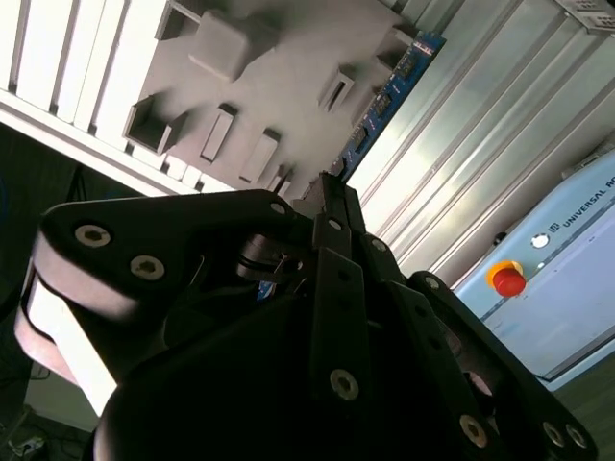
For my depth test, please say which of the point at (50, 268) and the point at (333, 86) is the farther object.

Of the two, the point at (50, 268) and the point at (333, 86), the farther is the point at (333, 86).

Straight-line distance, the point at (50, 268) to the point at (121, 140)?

As the crow flies, the point at (50, 268) to the point at (121, 140) is 358 mm.

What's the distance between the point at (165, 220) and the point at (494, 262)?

Measured point to point, the point at (165, 220) and the point at (494, 262) are 374 mm apart.

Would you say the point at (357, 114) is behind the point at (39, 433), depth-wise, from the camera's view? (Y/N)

N

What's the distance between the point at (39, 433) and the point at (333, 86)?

A string stretched from the point at (39, 433) to the point at (333, 86) would measure 2592 mm.

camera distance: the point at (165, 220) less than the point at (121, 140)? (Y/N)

Y

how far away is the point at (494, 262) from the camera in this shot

Judging by eye, the point at (494, 262) is 386 mm from the camera.

